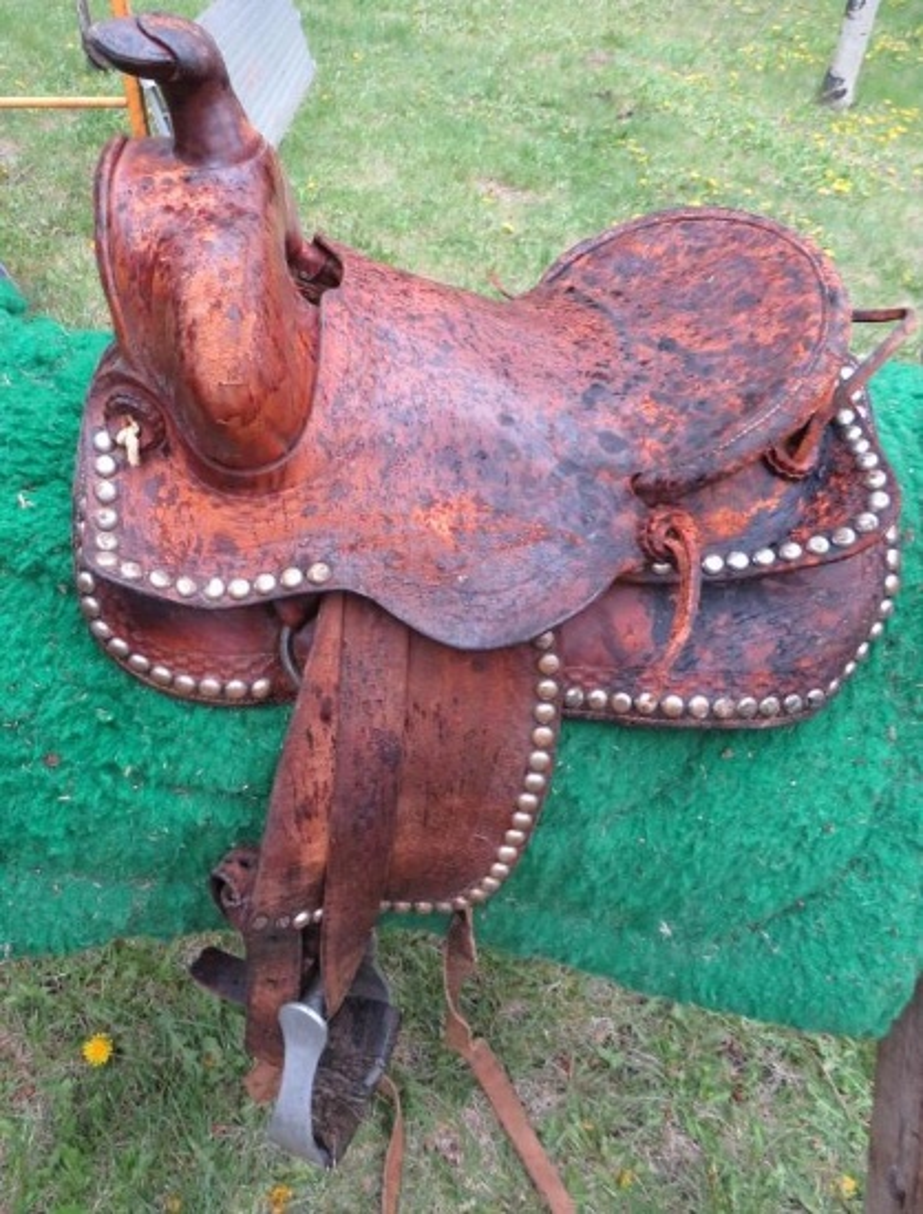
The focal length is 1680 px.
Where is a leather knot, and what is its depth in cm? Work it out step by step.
Pixel: (687, 566)
Opposite edges: (665, 676), (672, 506)
Apparent span = √((672 - 665)² + (676 - 506)²) = 170 px
Actual span ≈ 8.1 cm
Distance = focal length · actual span / apparent span = 1680 · 8.1 / 170 = 80.0 cm
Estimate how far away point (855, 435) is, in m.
0.856
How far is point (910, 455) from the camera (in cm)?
90.7
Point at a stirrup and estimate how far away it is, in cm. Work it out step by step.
Pixel: (332, 1067)
Opposite edges: (301, 1157), (372, 956)
Apparent span = √((372 - 301)² + (1157 - 956)²) = 213 px
Actual span ≈ 12.1 cm
Distance = focal length · actual span / apparent span = 1680 · 12.1 / 213 = 95.4 cm
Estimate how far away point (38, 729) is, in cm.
82.3
